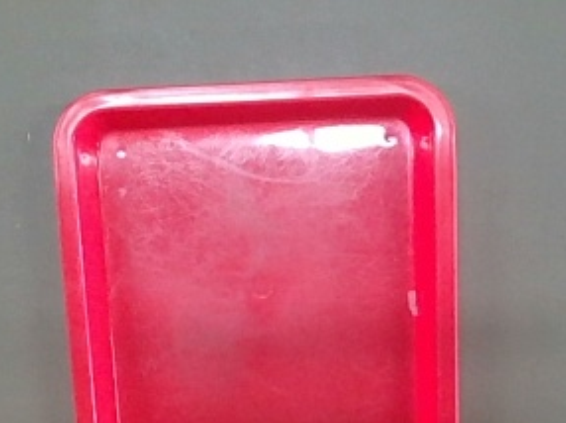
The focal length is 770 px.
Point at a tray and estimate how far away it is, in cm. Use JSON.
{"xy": [258, 337], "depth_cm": 55.0}
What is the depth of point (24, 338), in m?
0.56
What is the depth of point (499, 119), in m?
0.52
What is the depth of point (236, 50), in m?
0.52
